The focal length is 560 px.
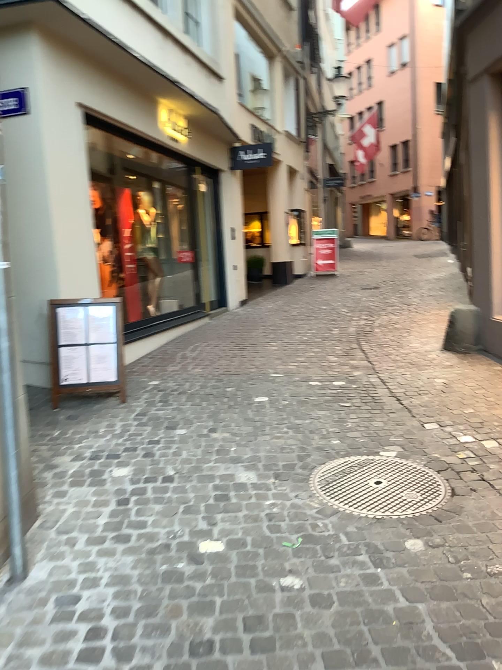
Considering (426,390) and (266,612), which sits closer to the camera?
(266,612)

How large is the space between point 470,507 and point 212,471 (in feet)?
4.49

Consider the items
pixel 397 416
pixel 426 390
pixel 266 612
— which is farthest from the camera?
pixel 426 390

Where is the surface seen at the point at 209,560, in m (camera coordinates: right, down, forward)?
(-0.17, 0.97, 2.33)

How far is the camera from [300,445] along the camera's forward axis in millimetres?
3523

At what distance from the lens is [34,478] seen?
3102mm

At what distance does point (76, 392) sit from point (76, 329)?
0.51 m

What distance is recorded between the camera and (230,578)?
7.23ft

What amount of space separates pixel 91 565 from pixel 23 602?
287 millimetres

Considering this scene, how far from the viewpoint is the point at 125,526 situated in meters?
2.60

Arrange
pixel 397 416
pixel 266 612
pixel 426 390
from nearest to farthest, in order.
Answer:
1. pixel 266 612
2. pixel 397 416
3. pixel 426 390

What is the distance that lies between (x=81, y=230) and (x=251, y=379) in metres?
2.00

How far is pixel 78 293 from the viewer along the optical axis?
496cm

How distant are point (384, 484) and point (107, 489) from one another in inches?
58.0

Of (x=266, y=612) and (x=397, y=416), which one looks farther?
(x=397, y=416)

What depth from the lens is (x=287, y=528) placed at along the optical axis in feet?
8.41

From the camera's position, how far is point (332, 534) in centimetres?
251

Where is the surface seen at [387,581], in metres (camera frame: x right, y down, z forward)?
(0.53, 0.98, 2.15)

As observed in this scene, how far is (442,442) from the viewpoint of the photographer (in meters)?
3.50

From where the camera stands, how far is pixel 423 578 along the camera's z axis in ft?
7.08

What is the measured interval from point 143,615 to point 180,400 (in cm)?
248

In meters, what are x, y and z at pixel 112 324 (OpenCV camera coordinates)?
(-1.11, -0.02, 4.50)
